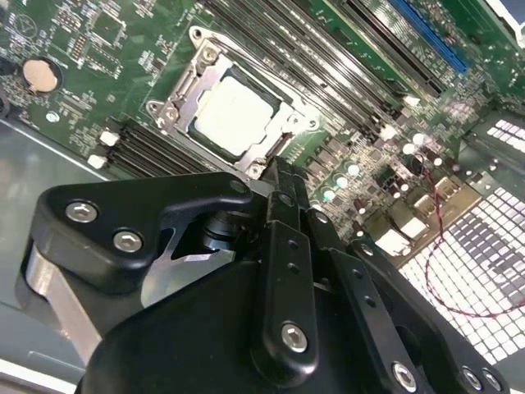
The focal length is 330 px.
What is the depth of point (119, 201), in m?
0.078
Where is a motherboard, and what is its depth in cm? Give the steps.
Position in the image: (363, 90)
Endpoints: (34, 128), (472, 128)
Size in the image = 472 − 34 = 438 px
Real size ≈ 31.1 cm
Depth = focal length × real size / size in the image = 330 × 31.1 / 438 = 23.4 cm
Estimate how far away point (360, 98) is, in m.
0.217
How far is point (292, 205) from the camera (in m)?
0.120
